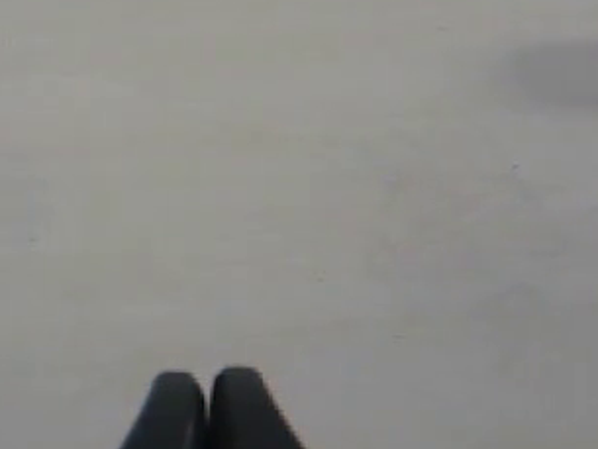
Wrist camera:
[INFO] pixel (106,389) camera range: 34cm
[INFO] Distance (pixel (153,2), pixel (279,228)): 23cm
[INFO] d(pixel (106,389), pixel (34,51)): 26cm
